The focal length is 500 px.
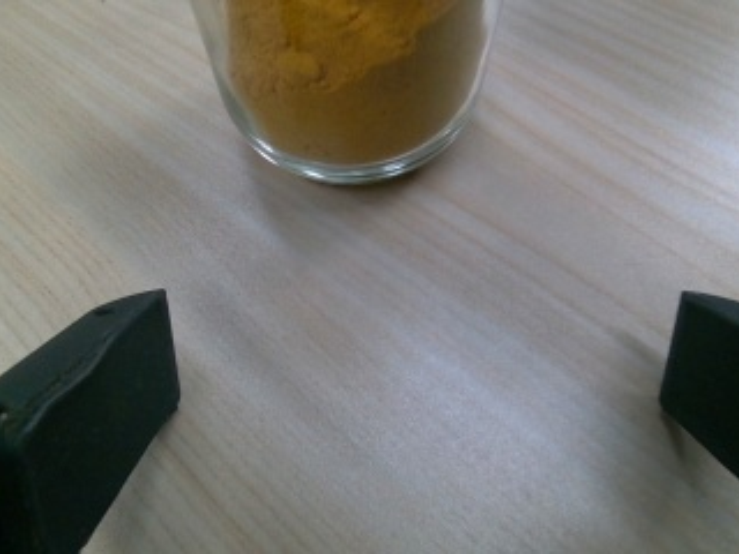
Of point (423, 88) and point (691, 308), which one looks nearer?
point (691, 308)

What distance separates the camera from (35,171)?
16.0cm

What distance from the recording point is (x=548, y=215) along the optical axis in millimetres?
148

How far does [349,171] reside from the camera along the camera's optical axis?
0.147 metres

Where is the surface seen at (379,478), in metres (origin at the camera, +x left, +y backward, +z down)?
(-0.002, -0.115, 0.046)

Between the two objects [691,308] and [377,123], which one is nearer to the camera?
[691,308]

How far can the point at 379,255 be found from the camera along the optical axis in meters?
0.143

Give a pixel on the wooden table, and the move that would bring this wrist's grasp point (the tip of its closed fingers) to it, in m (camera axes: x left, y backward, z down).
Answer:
(402,382), offset (0.001, -0.013, 0.020)

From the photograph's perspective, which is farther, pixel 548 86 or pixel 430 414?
pixel 548 86

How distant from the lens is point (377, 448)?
11.8 centimetres

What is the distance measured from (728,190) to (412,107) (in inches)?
4.00

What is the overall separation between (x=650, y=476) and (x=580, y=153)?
96 mm

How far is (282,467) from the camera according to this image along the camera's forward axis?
11.6 cm

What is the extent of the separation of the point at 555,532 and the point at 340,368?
0.200 feet

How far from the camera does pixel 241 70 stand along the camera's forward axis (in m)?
0.125

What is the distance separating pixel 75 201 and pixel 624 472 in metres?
0.169

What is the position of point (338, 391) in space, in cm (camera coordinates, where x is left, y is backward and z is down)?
(0.8, -12.5, 2.8)

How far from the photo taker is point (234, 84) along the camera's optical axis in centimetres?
13.2
